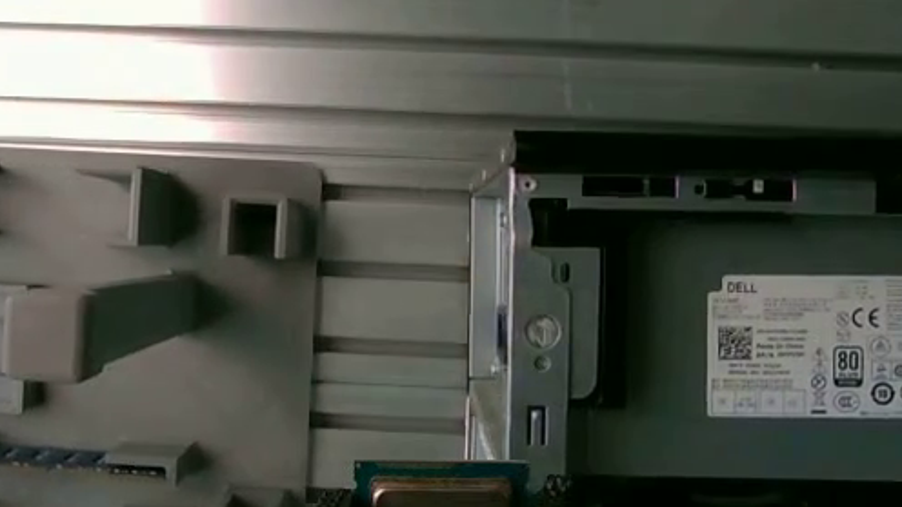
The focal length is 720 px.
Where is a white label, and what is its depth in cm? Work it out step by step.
Position in the image: (802, 346)
Endpoints: (837, 277), (837, 418)
Apparent size = 418 − 277 = 141 px
Real size ≈ 4.3 cm
Distance = focal length × real size / apparent size = 720 × 4.3 / 141 = 22.0 cm
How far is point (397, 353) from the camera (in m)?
0.378
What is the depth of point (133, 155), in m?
0.378
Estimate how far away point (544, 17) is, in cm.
37.6
